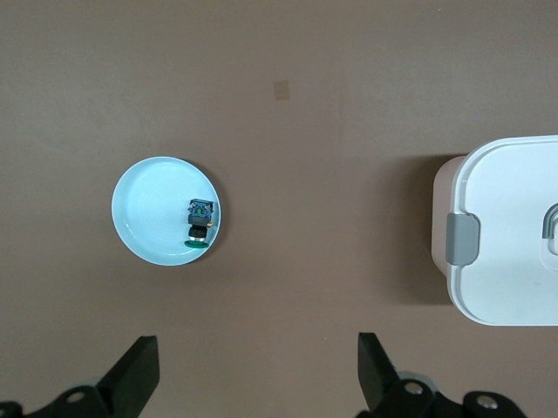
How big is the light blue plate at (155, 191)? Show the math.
True size ~ 18.2 cm
Edges: (166, 157), (166, 265)
Size in pixels = 265 - 157 = 108 px
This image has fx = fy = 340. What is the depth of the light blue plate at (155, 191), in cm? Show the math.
Distance = focal length * true size / size in pixels = 340 * 18.2 / 108 = 57.3 cm
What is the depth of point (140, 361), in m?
0.131
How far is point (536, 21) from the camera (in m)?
0.499
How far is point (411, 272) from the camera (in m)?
0.575
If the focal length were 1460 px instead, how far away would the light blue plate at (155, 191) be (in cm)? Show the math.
Distance = focal length * true size / size in pixels = 1460 * 18.2 / 108 = 246.0 cm
